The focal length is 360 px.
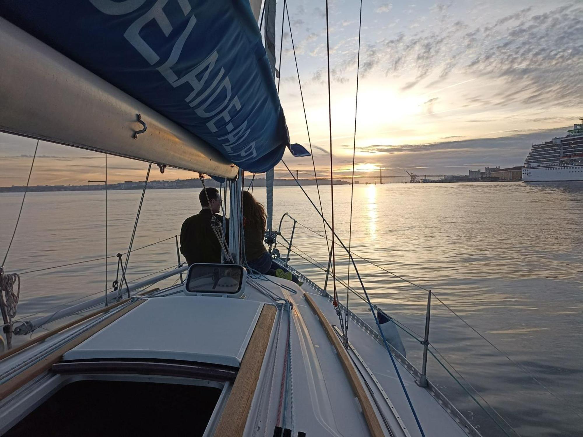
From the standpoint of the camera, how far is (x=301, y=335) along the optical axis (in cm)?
240

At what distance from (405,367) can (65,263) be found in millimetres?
10276

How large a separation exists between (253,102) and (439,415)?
2050mm

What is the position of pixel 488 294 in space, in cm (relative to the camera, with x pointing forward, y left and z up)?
(716, -398, -153)

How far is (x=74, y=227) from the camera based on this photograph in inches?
699

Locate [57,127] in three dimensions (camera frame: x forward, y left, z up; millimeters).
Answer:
(908, 598, 233)

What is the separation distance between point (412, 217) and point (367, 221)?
3438mm

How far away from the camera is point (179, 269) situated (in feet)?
12.9

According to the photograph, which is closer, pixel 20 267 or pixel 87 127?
pixel 87 127

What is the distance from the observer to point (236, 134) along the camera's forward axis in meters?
2.14

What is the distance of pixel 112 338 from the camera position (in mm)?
1687

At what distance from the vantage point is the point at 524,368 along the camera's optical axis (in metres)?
4.24

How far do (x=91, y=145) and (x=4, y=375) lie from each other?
1073 millimetres

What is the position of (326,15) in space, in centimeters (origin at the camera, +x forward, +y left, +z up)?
(244, -24, 139)

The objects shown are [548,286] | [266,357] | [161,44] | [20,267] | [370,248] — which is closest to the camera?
[161,44]

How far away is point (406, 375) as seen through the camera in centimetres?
250

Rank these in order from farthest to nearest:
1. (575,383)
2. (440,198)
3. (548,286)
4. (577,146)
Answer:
(577,146)
(440,198)
(548,286)
(575,383)

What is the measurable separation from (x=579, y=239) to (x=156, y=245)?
1498 centimetres

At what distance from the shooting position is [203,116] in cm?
158

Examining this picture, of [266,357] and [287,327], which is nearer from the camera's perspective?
[266,357]

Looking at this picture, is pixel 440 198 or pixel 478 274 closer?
pixel 478 274

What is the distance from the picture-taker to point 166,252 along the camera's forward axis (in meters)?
12.1

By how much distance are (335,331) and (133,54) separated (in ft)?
7.91
